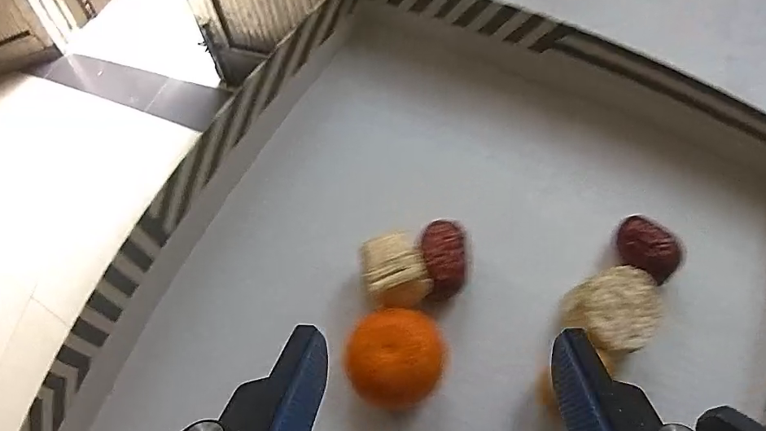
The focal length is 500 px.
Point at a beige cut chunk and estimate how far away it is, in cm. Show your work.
Location: (396, 278)
Edge pixels: (363, 282), (424, 261)
Size in pixels = sqrt((424 - 363)^2 + (282 - 261)^2) = 65 px
Physical size ≈ 2.0 cm
Depth = focal length * physical size / size in pixels = 500 * 2.0 / 65 = 15.4 cm
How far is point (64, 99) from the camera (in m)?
1.26
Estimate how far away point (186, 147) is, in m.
1.18
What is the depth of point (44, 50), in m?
1.31
